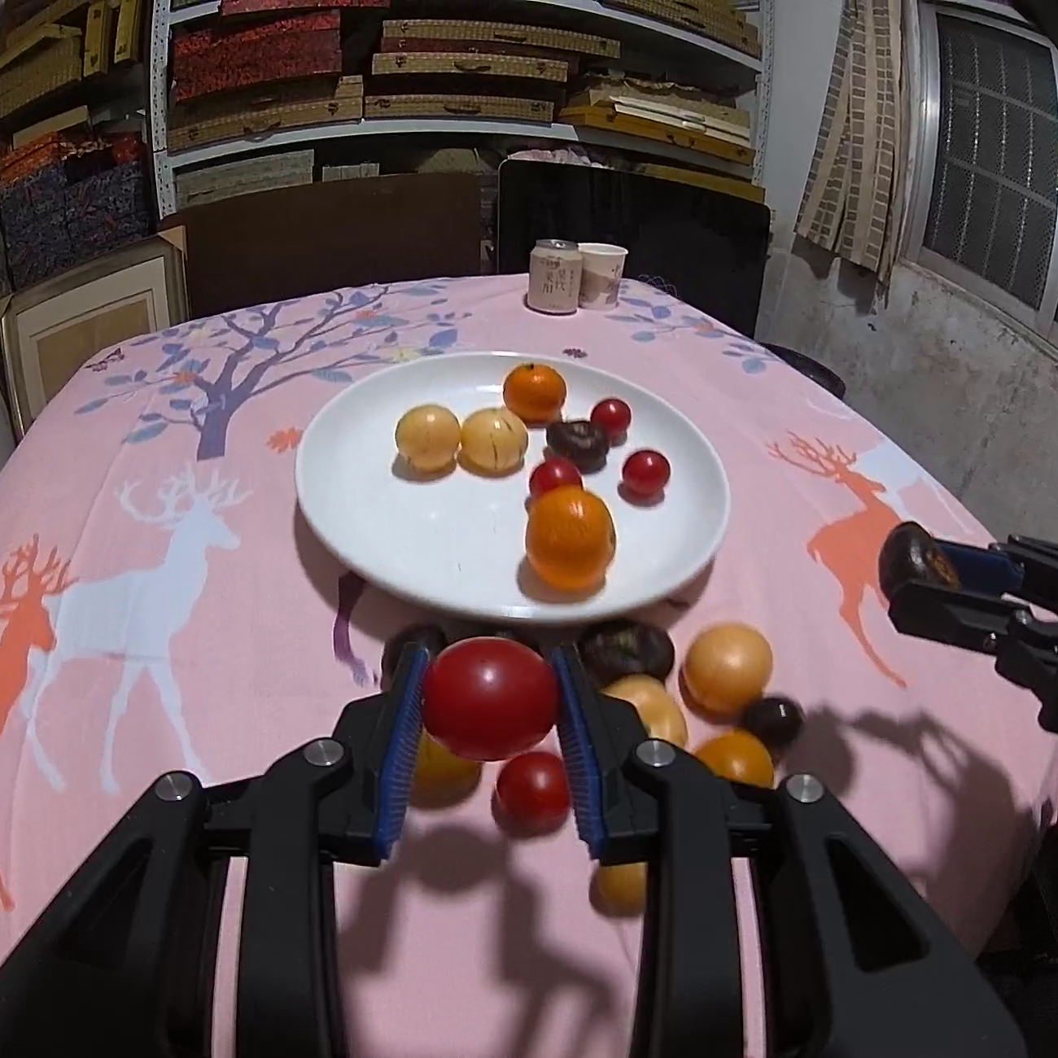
To set a sponge in the same half of the image as the yellow-orange fruit at x=727, y=668, should the robot put it in the left or right half?
right

Suppose a toss meant for the smaller orange at x=535, y=391 hit the yellow-orange fruit at x=727, y=668 instead. Did it go wide to the left or right of the target, as seen by the camera?
right

Moving straight at a fixed speed, which of the smaller orange at x=535, y=391 or the paper cup would take the camera more seconds to touch?
the paper cup

